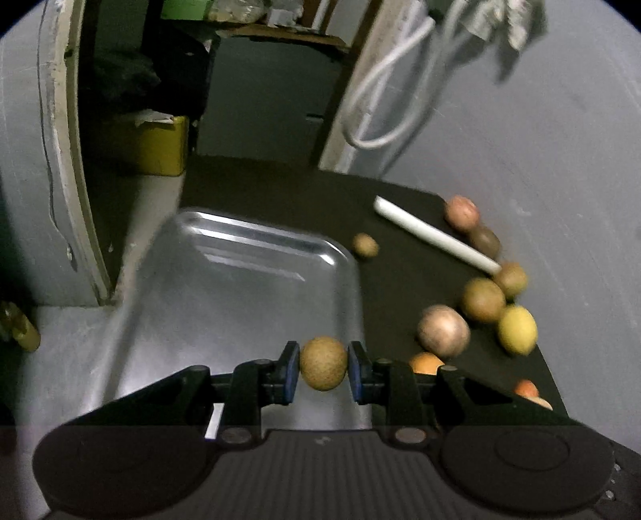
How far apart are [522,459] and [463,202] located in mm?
490

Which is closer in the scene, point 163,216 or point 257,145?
point 257,145

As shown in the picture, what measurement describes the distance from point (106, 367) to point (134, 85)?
1.468 meters

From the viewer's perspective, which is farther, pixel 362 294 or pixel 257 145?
pixel 257 145

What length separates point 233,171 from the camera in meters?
0.383

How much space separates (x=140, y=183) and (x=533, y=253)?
5.640 ft

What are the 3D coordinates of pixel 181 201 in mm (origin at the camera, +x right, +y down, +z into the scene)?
(-169, -89, 315)

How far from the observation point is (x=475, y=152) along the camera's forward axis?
47.5cm

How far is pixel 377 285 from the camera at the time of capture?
1.077ft

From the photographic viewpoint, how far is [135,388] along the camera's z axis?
17.4 centimetres

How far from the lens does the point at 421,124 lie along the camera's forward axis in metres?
0.612

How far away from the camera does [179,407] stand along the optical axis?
70 millimetres

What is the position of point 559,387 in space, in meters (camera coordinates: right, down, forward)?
(0.350, 0.165, 0.314)

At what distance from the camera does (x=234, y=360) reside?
221mm

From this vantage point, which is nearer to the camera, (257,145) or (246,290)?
(246,290)

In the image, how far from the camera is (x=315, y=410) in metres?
0.215

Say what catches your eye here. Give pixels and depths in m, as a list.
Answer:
- small round brown fruit (323, 363): 0.139 m
- metal tray (224, 279): 0.267 m

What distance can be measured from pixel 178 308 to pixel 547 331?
48.1 cm
